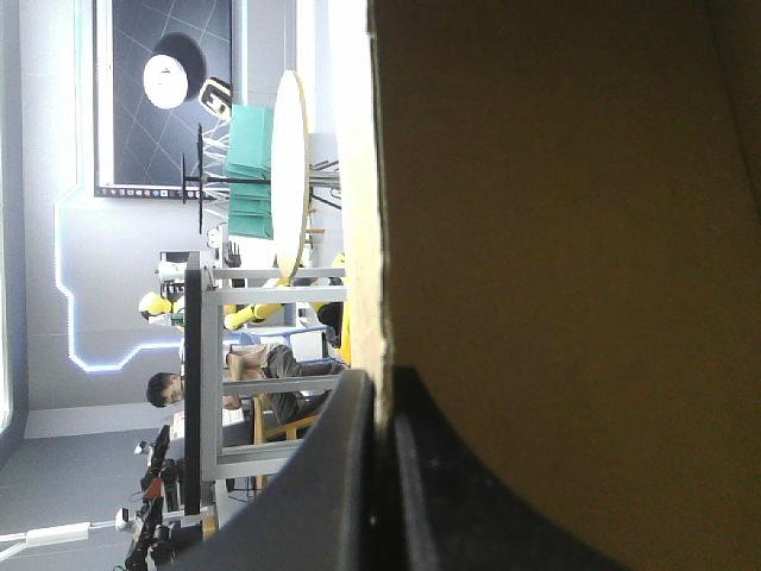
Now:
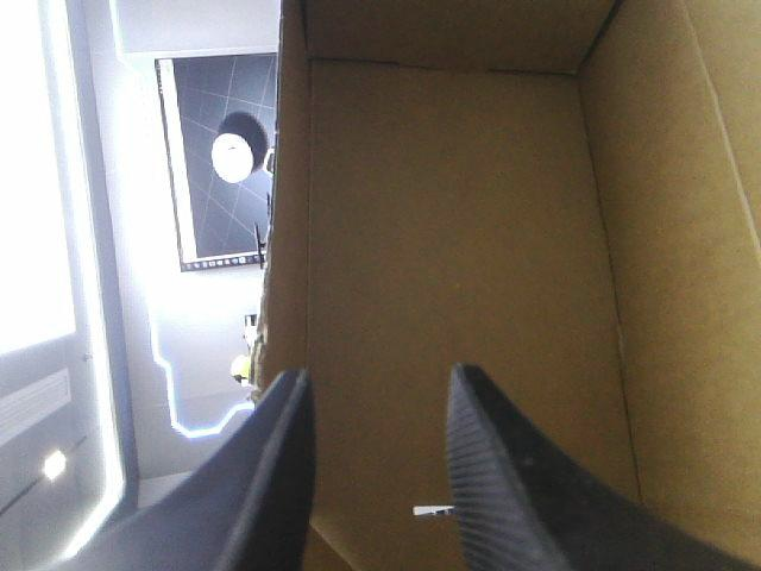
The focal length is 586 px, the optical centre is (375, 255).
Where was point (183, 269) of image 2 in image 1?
[97, 194]
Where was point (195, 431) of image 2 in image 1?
[94, 365]
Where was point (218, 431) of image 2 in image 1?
[119, 367]
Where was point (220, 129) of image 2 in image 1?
[155, 48]
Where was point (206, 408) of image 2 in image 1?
[108, 343]
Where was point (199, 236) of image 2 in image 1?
[119, 160]
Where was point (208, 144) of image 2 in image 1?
[141, 63]
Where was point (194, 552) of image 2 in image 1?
on the gripper
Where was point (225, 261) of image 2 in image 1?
[145, 191]
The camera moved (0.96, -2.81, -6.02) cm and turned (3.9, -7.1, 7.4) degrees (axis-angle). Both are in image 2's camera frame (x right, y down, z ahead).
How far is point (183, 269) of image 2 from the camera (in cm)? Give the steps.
In image 1: (97, 194)
Lens distortion: small
Corrected for the turn = (97, 194) rotated by (-3.9, 7.1, -7.4) degrees = (179, 266)
Parallax in x = 179 - 183 = -4 px, too small to triangulate
Estimated depth ~ 537.5 cm
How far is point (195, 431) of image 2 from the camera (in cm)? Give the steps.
In image 1: (94, 365)
Lens distortion: small
Corrected for the turn = (94, 365) rotated by (-3.9, 7.1, -7.4) degrees = (193, 430)
Parallax in x = 193 - 195 = -2 px, too small to triangulate
Estimated depth ~ 547.7 cm
